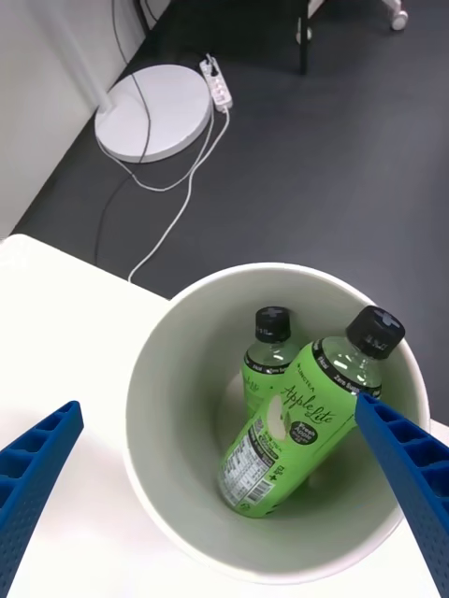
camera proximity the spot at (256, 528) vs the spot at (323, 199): The spot at (256, 528)
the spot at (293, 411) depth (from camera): 0.25 metres
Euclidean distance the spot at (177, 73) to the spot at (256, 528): 1.93 metres
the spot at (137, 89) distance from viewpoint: 1.74 metres
